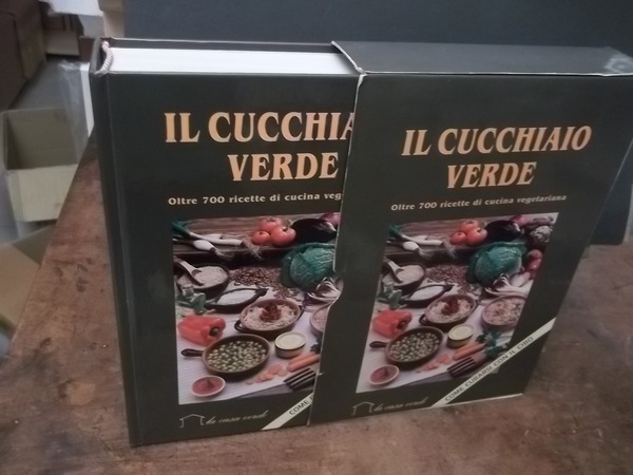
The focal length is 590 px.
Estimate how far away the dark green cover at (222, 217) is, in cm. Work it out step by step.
Opposite edges: (212, 40), (212, 438)
Actual size ≈ 23.6 cm
Apparent size = 438 - 40 = 398 px
Depth = focal length × actual size / apparent size = 590 × 23.6 / 398 = 35.0 cm
